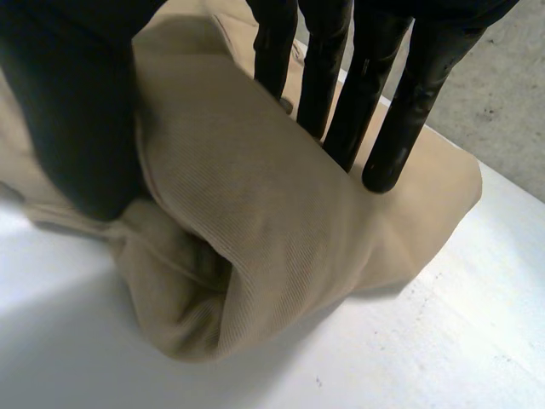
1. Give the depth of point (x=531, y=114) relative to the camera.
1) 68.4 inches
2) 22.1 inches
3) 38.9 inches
2
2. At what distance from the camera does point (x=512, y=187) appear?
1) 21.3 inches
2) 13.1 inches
1
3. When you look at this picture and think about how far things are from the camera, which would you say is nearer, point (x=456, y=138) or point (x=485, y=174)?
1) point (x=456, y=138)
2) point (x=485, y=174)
2
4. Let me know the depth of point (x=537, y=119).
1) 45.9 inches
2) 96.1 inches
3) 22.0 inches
3
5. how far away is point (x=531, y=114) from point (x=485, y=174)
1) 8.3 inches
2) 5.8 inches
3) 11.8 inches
2
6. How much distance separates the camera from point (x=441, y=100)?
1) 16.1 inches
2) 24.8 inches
2
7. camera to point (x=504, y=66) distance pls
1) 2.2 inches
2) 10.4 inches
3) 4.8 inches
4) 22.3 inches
4
